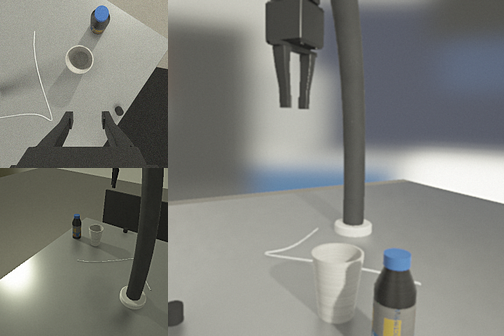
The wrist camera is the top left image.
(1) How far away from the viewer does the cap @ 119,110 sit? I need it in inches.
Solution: 16.6 in
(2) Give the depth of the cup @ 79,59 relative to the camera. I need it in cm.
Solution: 40.9 cm
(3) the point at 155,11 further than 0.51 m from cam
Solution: Yep
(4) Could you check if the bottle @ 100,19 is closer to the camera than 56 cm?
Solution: Yep
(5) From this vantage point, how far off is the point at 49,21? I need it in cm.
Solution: 39.2 cm
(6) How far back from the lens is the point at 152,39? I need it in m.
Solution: 0.388 m
